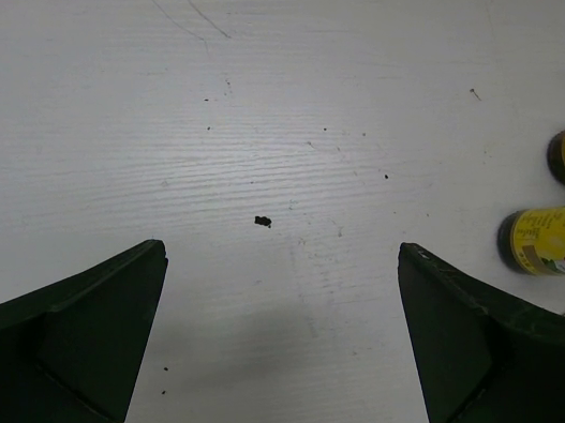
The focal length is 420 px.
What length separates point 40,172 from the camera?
0.240 meters

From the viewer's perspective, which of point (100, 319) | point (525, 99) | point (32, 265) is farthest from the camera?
point (525, 99)

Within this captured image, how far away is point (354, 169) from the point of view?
270mm

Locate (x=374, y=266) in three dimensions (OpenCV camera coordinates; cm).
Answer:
(5.8, 3.5, 26.6)

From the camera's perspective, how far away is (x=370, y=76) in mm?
278

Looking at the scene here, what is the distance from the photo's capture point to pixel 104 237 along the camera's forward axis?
0.794 feet

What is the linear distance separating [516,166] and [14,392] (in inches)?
12.12

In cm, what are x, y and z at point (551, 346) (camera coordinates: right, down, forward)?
(4.0, 2.0, 6.1)

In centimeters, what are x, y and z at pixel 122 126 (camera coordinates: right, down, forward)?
(-9.4, -5.0, 25.0)

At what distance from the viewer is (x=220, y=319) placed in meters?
0.248

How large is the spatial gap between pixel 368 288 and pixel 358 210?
0.050 meters

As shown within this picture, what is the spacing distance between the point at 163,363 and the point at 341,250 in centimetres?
12.3

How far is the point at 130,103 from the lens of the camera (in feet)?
0.825

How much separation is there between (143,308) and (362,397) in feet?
0.577

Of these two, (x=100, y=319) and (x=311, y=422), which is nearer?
(x=100, y=319)

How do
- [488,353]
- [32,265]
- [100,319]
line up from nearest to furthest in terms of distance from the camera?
1. [488,353]
2. [100,319]
3. [32,265]

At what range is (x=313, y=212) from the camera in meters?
0.263

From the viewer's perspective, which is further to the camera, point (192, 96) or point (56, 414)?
point (192, 96)

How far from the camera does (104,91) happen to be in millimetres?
250

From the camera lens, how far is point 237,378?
0.246 meters

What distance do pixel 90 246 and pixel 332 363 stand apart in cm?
15.7

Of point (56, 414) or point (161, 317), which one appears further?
point (161, 317)

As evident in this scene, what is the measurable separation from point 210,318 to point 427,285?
0.524 feet
